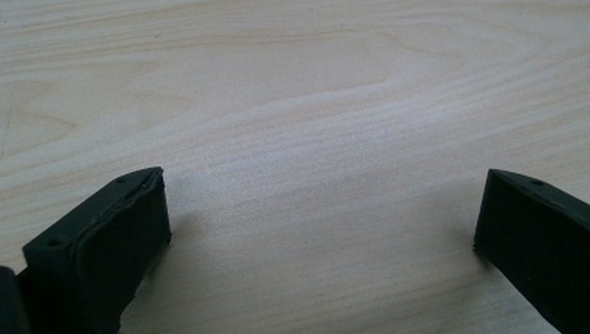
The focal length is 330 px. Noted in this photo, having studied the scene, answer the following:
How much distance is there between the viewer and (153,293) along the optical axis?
0.10 metres

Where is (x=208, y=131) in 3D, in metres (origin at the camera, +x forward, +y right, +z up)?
(0.119, -0.031, 0.013)

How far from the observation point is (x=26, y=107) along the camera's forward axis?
0.402 ft

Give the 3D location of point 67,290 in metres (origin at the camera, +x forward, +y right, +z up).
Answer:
(0.057, -0.040, -0.022)

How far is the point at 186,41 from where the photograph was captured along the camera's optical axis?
13.7cm

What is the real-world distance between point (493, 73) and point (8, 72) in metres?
0.19

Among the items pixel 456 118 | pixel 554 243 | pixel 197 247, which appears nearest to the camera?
pixel 554 243

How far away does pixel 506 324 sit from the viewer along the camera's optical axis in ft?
0.30

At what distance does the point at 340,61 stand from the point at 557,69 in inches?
3.39

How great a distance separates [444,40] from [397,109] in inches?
1.68

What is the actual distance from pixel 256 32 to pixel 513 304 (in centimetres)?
13.2

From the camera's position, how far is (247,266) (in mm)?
99

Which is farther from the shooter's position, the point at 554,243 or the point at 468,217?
the point at 468,217

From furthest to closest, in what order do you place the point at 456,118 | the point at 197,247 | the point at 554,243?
the point at 456,118, the point at 197,247, the point at 554,243

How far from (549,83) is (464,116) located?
0.04 m

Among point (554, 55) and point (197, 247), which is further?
point (554, 55)

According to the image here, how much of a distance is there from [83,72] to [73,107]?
0.02 meters

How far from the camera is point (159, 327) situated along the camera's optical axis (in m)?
0.09

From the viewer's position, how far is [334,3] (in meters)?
0.15

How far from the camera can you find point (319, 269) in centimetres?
9.9

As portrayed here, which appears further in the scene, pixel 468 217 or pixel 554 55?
pixel 554 55

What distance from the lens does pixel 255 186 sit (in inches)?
4.32

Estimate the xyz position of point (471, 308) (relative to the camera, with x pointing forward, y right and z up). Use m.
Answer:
(0.094, 0.050, -0.040)
